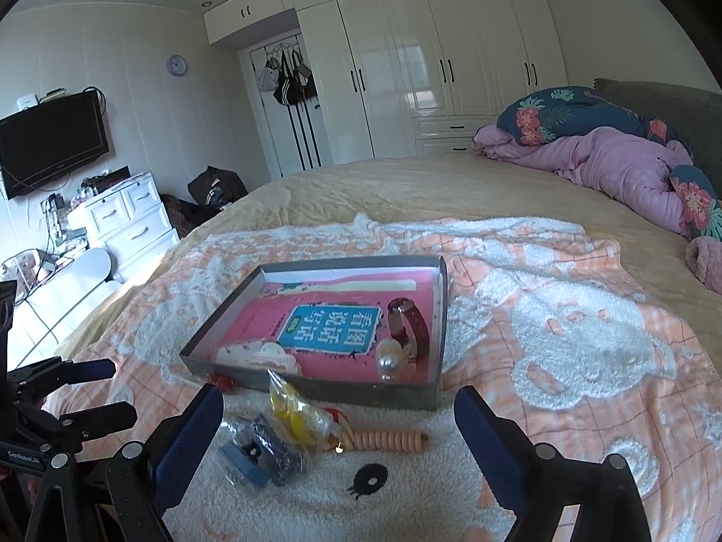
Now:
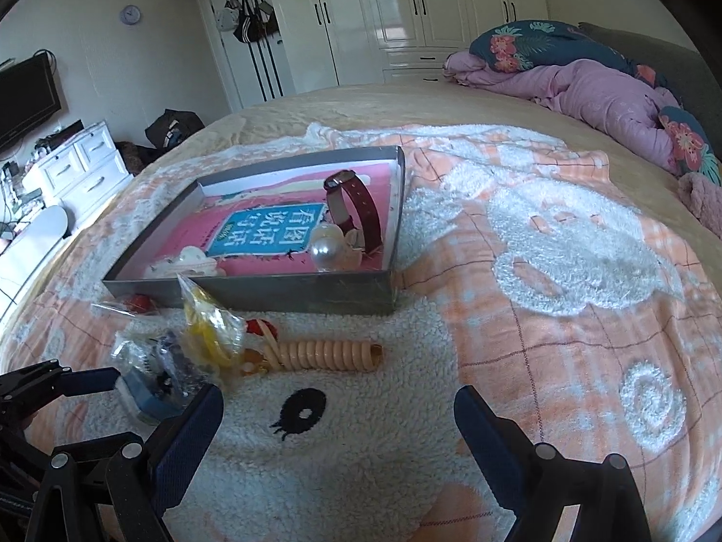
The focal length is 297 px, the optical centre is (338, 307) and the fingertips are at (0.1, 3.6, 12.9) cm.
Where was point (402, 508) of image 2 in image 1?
out of view
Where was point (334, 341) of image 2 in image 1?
[395, 431]
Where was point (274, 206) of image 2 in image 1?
[335, 305]
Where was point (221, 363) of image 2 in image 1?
[306, 443]
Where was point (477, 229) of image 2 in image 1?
[502, 337]
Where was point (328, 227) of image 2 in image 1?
[390, 342]
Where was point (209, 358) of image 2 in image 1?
[297, 438]
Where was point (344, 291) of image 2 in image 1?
[402, 395]
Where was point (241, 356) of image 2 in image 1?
[324, 439]
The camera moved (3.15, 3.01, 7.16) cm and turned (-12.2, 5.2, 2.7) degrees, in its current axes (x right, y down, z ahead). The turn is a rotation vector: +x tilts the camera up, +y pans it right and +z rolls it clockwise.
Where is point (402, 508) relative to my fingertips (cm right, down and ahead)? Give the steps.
In image 1: out of view, so can't triangulate
Depth ≈ 11.1 cm
Right of the camera ≈ 2.9 cm
Down from the camera ≈ 9.2 cm
From the fingertips = (right, down, depth) - fingertips = (2.9, 9.2, 11.1) - (0.1, 3.6, 12.9) = (2.8, 5.6, -1.8) cm
Is that point where the fingertips would close? no
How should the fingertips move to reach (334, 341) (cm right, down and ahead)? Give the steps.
In image 1: (395, 431)
Lens distortion: too large to triangulate
Depth ≈ 17.8 cm
Right of the camera = (x - centre x) * depth / focal length = (334 - 338) * 17.8 / 297 = -0.2 cm
Down from the camera = (y - centre y) * depth / focal length = (341 - 307) * 17.8 / 297 = 2.0 cm
From the fingertips = (right, down, depth) - fingertips = (-0.2, 2.0, 17.8) - (0.1, 3.6, 12.9) = (-0.3, -1.6, 4.9) cm
Is that point where the fingertips would close? no
